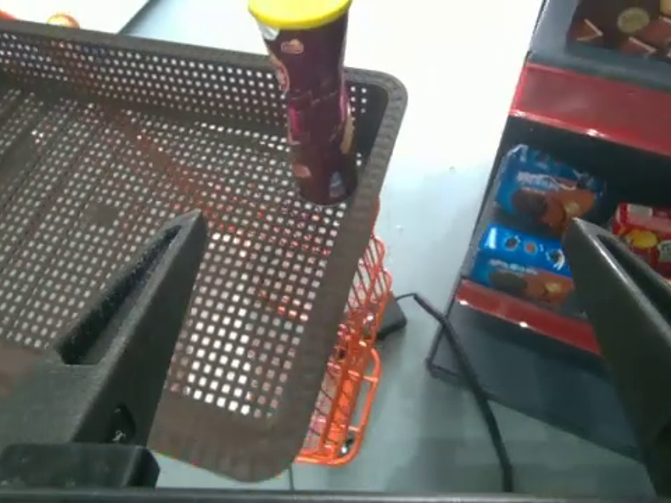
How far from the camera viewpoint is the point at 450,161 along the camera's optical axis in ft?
4.89

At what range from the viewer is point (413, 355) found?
1.19 metres

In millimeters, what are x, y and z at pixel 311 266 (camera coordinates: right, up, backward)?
(-22, -14, -442)

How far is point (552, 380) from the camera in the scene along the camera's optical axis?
1067mm

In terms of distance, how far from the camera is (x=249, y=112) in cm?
51.3

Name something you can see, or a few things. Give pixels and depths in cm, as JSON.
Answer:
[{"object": "chip can", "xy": [311, 104], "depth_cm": 32.6}]

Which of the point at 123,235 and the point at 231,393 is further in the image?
the point at 123,235

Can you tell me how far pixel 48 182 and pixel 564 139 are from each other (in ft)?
2.34

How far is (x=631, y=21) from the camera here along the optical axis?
332mm

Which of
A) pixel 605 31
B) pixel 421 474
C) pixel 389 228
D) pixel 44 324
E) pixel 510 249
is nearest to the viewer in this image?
pixel 605 31

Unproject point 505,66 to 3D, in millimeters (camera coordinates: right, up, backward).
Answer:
(612, 665, -1634)

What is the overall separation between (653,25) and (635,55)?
25mm

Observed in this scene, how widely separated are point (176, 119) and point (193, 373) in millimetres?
303

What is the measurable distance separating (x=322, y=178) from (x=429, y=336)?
0.89m

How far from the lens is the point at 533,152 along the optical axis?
719 millimetres

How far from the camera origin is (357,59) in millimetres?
1718

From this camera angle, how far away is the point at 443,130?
154.8 cm

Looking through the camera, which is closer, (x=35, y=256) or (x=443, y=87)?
(x=35, y=256)
